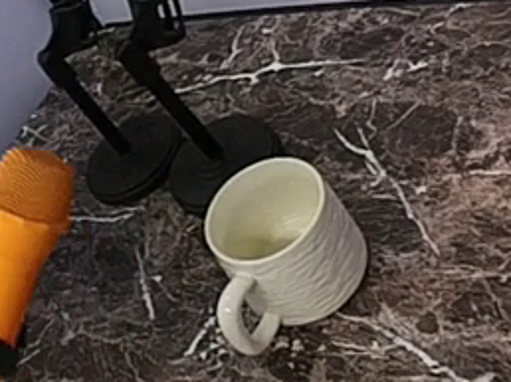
In camera terms, the target is the cream mug @ (264,206): what left/right, up/down and forward/back move should the inner stand @ (127,167) make to get there? In cm, please. No need to be exact. right: 11, down: 2 and back: 20
Given a maximum jaw aperture of 20 centimeters, is the cream mug too wide to be grasped between the jaws? Yes or no? no
